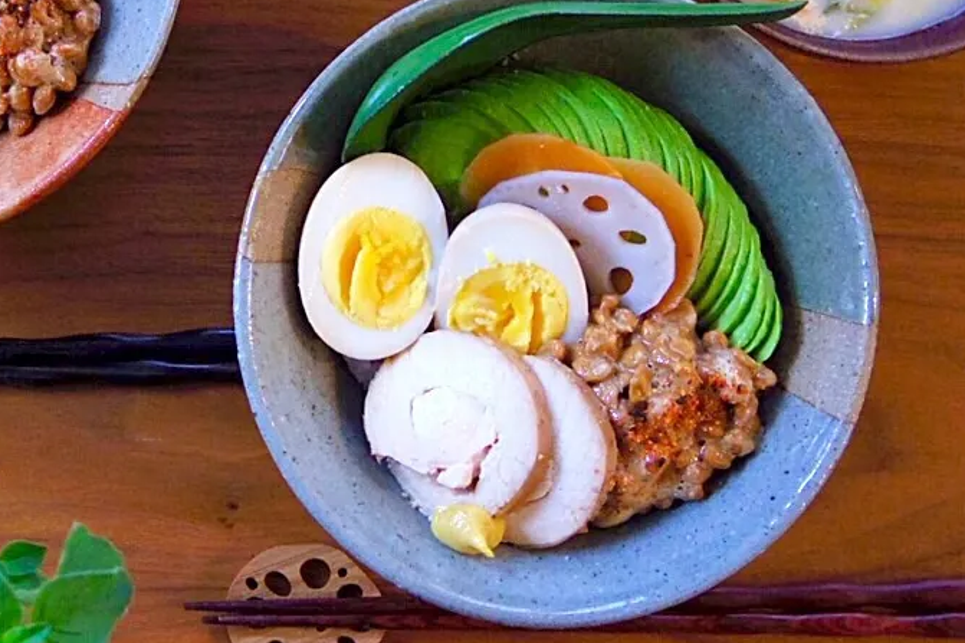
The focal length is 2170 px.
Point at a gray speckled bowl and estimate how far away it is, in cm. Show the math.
Position in the image: (794, 246)
Edges: (276, 453), (857, 194)
Size in pixels = sqrt((857 - 276)^2 + (453 - 194)^2) = 636 px
Actual size ≈ 17.1 cm
Distance = focal length * actual size / size in pixels = 2170 * 17.1 / 636 = 58.3 cm
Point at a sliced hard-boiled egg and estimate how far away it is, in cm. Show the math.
Position in the image: (371, 256)
Edges: (357, 357), (387, 153)
Size in pixels = sqrt((387 - 357)^2 + (357 - 153)^2) = 206 px
Actual size ≈ 5.6 cm
Distance = focal length * actual size / size in pixels = 2170 * 5.6 / 206 = 59.0 cm
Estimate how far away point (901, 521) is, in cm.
64.0
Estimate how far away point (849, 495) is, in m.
0.640
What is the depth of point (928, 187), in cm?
65.1
